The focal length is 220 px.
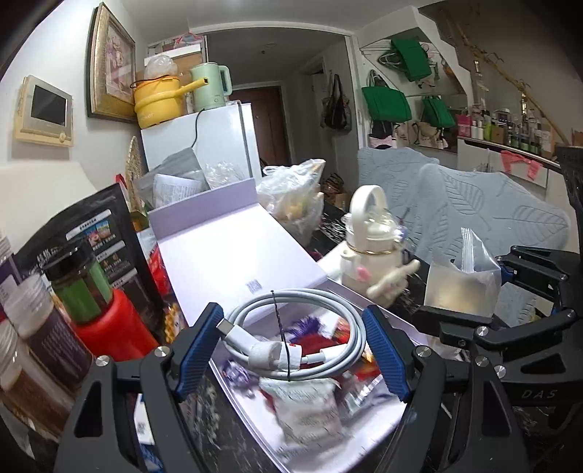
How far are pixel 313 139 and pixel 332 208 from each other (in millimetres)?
2545

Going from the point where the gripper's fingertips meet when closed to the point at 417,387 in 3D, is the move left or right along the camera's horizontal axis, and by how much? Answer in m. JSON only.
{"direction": "right", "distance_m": 0.042}

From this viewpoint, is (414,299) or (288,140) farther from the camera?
(288,140)

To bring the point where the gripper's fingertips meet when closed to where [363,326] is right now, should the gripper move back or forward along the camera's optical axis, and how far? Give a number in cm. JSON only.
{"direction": "back", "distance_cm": 2.4}

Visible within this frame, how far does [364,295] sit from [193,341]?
0.270 m

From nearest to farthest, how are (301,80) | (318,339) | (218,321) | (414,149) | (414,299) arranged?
(218,321) → (318,339) → (414,299) → (414,149) → (301,80)

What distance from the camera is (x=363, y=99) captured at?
1.570 m

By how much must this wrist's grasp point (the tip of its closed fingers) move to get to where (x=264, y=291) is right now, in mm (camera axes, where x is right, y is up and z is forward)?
(-37, -32, 190)

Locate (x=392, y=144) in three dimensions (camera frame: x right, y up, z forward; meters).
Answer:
(0.897, 0.898, 1.673)

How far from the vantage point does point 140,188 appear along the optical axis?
0.487 m

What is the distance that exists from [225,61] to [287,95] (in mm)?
1589

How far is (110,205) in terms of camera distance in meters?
0.256

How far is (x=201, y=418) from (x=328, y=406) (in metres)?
0.171

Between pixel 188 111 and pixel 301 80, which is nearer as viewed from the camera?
pixel 188 111

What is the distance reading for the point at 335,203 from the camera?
2285 mm

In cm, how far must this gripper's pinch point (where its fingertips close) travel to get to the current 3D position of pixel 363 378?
14.8

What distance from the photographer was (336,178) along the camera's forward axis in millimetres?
2444

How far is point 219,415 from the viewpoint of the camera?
0.214 metres

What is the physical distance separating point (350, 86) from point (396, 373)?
85.93 inches

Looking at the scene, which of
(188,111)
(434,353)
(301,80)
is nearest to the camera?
(434,353)

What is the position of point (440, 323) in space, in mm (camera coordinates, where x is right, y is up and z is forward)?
(84, -43, 99)

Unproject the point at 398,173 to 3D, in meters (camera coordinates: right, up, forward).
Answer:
(0.427, 0.289, 0.780)

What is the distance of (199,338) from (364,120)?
81.21 inches

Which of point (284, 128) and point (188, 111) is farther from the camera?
point (284, 128)

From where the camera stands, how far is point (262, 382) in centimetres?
17.7

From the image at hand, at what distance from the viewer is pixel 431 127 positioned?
1.783 metres

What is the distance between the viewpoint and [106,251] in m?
0.252
